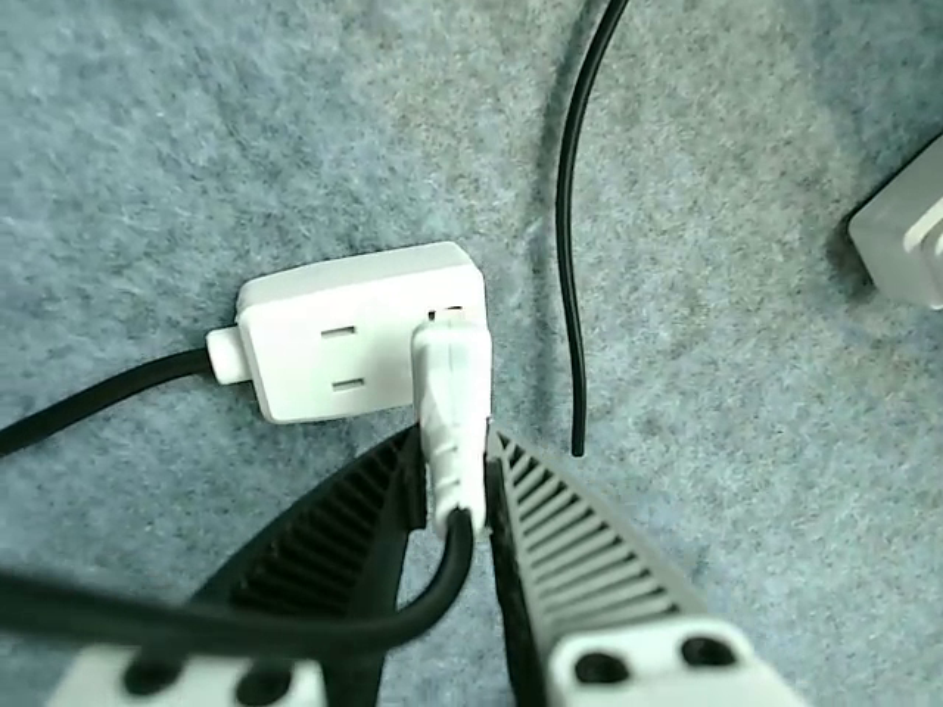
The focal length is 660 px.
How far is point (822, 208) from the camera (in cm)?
17.7
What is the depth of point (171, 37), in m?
0.120
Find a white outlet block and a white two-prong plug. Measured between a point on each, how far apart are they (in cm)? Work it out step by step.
White outlet block: at (346, 335), depth ≈ 13.3 cm
White two-prong plug: at (451, 385), depth ≈ 11.6 cm
Gap across the image ≈ 2.3 cm
Depth gap = 13.3 - 11.6 = 1.7 cm
Total distance = √(gap across the image² + depth gap²) = √(2.3² + 1.7²) = 2.9 cm
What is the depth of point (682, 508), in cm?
20.6
